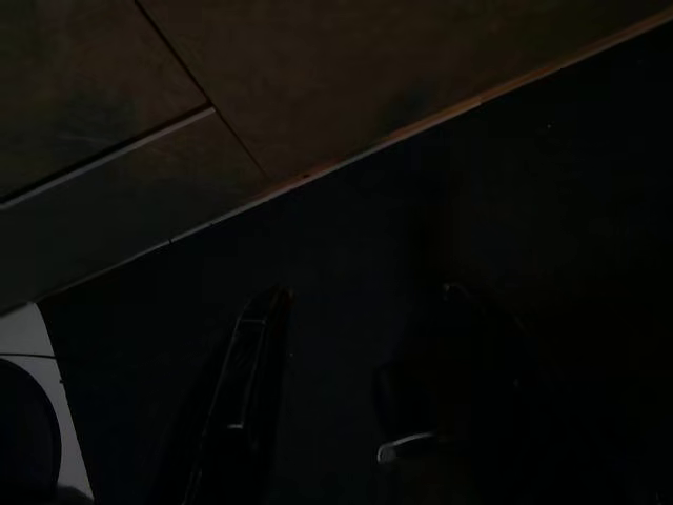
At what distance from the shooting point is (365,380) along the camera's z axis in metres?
0.703

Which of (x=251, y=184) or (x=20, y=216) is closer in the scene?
(x=20, y=216)

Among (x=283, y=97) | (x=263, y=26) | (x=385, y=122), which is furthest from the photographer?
(x=385, y=122)

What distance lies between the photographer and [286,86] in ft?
1.407

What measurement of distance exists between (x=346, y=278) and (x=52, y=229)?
42.3 cm

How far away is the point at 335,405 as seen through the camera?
0.701 m

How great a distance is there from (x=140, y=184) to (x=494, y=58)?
18.57 inches

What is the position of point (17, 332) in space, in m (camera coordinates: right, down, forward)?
(-0.586, 0.159, 0.777)

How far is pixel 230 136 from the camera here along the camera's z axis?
18.69 inches

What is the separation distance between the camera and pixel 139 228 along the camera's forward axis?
615 millimetres

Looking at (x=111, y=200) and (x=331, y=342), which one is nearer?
(x=111, y=200)

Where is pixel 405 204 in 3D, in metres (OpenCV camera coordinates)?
(0.113, -0.071, 0.737)

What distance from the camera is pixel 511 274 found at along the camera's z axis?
27.88 inches

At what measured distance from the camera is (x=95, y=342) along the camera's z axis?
2.490 ft

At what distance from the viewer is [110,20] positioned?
0.286 metres

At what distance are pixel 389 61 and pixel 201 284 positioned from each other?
489mm

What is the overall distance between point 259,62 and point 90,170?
0.666 feet

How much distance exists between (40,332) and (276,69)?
2.260 ft

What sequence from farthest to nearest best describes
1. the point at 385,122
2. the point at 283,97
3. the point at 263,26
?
the point at 385,122 > the point at 283,97 > the point at 263,26

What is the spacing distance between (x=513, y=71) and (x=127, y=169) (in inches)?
21.09

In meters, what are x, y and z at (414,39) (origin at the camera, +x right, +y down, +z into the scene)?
(0.078, -0.214, 0.445)

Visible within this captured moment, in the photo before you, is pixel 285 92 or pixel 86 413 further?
pixel 86 413

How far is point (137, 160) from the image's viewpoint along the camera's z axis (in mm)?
443
